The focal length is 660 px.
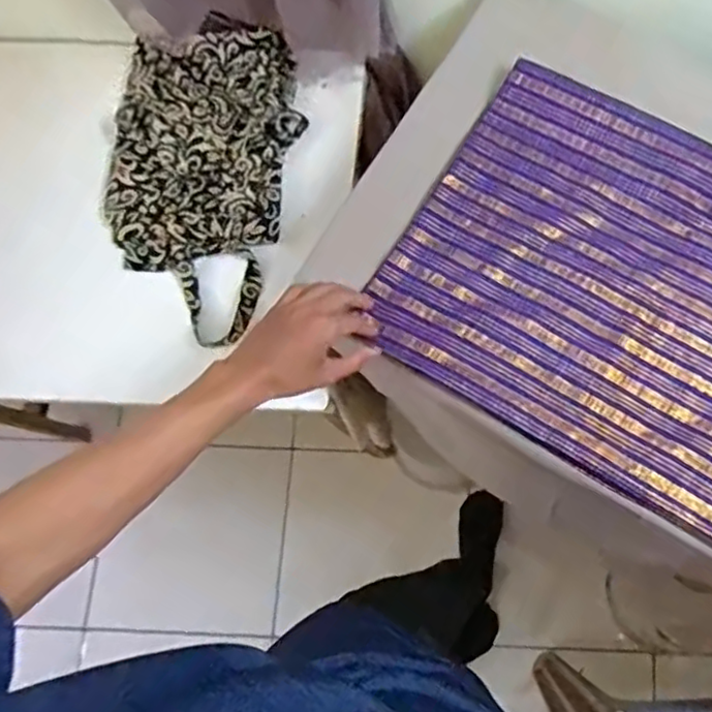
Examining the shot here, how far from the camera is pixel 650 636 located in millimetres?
1245

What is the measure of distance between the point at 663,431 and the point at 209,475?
1.103 m

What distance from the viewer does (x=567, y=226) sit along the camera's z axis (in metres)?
0.667

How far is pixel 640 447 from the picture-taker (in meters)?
0.586

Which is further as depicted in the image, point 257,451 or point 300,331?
point 257,451

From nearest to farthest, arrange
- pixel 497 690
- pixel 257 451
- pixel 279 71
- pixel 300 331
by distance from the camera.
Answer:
pixel 300 331 < pixel 279 71 < pixel 497 690 < pixel 257 451

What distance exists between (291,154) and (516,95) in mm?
316

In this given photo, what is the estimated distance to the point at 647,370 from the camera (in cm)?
60.9

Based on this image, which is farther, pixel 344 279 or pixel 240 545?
pixel 240 545

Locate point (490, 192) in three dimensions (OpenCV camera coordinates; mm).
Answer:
(145, -169, 695)

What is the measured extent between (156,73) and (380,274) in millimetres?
481

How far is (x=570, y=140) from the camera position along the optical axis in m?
0.682

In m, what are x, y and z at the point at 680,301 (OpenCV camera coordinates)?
(0.325, -0.055, 0.619)

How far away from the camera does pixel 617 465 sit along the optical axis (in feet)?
1.918

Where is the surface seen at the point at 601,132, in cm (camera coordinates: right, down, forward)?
(25.8, -23.1, 67.2)

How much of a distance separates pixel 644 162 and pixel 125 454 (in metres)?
0.545

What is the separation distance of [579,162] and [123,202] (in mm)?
567

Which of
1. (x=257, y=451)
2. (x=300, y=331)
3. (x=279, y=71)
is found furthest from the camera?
(x=257, y=451)

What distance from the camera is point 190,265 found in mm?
874

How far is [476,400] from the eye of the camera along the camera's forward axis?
24.85 inches

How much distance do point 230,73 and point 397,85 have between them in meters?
0.218

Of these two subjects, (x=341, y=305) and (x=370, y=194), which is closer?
(x=341, y=305)

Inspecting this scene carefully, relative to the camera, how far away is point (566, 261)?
656mm
